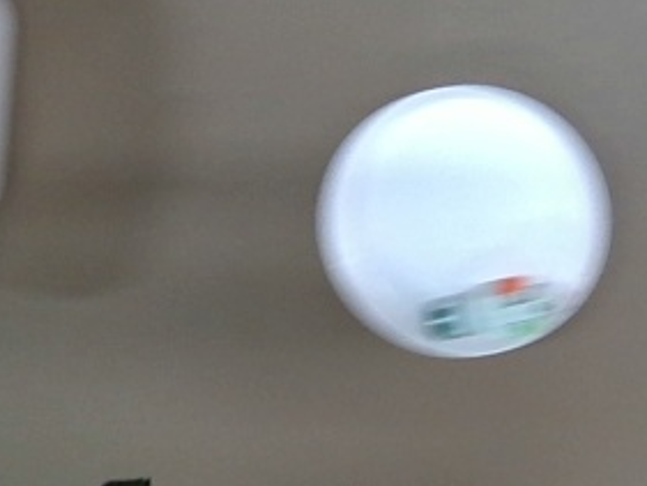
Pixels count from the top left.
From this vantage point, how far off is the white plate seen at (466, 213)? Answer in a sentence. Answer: The depth of the white plate seen at (466, 213) is 60.2 centimetres.
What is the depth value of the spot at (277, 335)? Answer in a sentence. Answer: Seen from the camera, the spot at (277, 335) lies at a depth of 66.4 centimetres.
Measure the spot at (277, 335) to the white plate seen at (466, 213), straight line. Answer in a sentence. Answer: The real-world distance between the spot at (277, 335) and the white plate seen at (466, 213) is approximately 16.6 centimetres.
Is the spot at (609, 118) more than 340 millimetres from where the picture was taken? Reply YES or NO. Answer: YES
